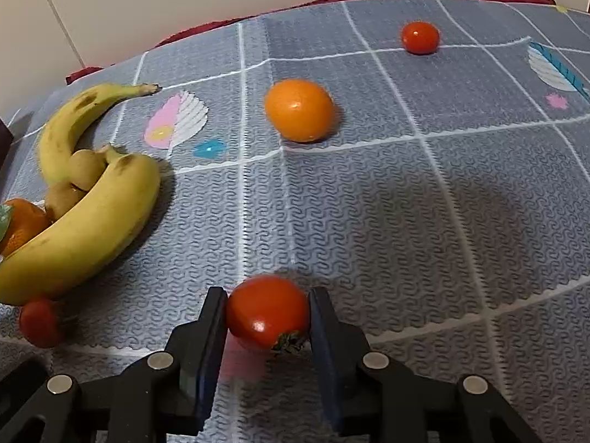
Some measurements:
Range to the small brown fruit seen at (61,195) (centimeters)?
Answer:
17.6 cm
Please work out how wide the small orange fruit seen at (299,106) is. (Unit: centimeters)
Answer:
3.5 cm
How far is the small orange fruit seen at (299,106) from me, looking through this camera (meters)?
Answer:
0.169 m
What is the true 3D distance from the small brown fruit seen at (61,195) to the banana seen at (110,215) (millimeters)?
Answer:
53 mm
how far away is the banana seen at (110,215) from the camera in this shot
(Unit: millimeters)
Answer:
153 mm
